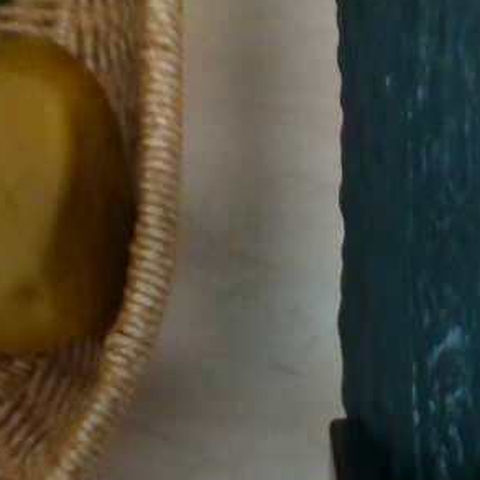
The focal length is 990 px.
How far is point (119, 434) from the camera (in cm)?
32.0
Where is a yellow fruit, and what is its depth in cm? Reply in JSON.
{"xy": [20, 204], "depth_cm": 26.1}
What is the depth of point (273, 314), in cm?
31.9
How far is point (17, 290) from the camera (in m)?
0.262
